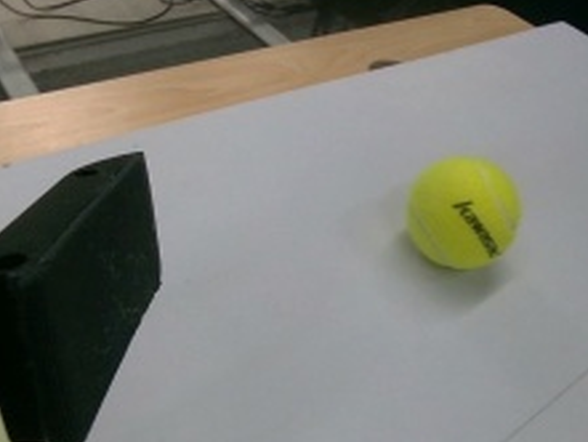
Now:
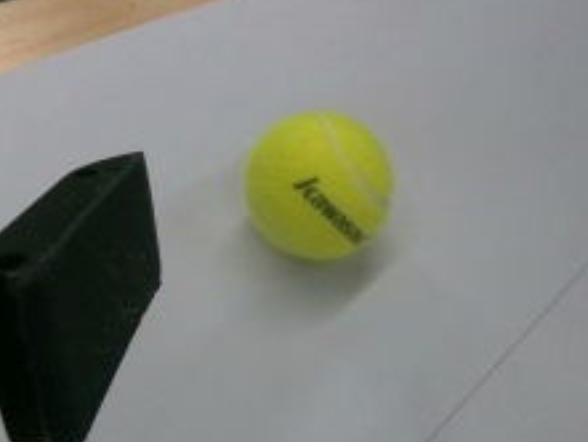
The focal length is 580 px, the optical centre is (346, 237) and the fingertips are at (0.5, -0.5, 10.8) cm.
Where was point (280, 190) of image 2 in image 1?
[442, 208]
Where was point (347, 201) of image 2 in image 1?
[491, 221]
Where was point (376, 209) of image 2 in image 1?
[508, 231]
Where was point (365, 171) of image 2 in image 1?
[504, 201]
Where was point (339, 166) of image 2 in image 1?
[487, 194]
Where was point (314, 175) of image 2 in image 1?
[470, 198]
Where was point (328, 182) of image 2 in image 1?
[479, 205]
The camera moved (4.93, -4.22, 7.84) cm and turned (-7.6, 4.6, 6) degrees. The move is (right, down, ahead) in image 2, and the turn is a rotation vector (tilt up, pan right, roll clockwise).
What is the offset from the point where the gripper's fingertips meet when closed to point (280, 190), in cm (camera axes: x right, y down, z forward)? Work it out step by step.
In image 1: (442, 208)
Lens distortion: small
With the camera's turn undone = (442, 208) rotated by (7.6, -4.6, -6) degrees = (388, 123)
Shift in x = 388 − 280 = 108 px
Pixels from centre = 388 − 346 = 42 px
Depth = (focal length × move right − pixels from centre × move ahead) / shift = (580 × 4.93 − 42 × 7.84) / 108 = (2859.4 − 329.28) / 108 = 2530.12 / 108 = 23.4 cm
Right of the camera = (x − centre x) × depth / focal length = (280 − 346) × 23.4 / 580 = -2.7 cm
Down from the camera = (y − centre y) × depth / focal length = (190 − 237) × 23.4 / 580 = -1.9 cm
From the fingertips = (right, down, depth) − fingertips = (-2.7, -1.9, 23.4) − (0.5, -0.5, 10.8) = (-3.2, -1.4, 12.6) cm
Between the fingers? no
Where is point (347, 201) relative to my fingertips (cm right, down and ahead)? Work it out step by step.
In image 1: (491, 221)
Lens distortion: small
With the camera's turn undone = (491, 221) rotated by (7.6, -4.6, -6) degrees = (438, 132)
Shift in x = 438 − 347 = 91 px
Pixels from centre = 438 − 346 = 92 px
Depth = (focal length × move right − pixels from centre × move ahead) / shift = (580 × 4.93 − 92 × 7.84) / 91 = (2859.4 − 721.28) / 91 = 2138.12 / 91 = 23.5 cm
Right of the camera = (x − centre x) × depth / focal length = (347 − 346) × 23.5 / 580 = 0.0 cm
Down from the camera = (y − centre y) × depth / focal length = (201 − 237) × 23.5 / 580 = -1.5 cm
From the fingertips = (right, down, depth) − fingertips = (0.0, -1.5, 23.5) − (0.5, -0.5, 10.8) = (-0.5, -1.0, 12.7) cm
Between the fingers? no
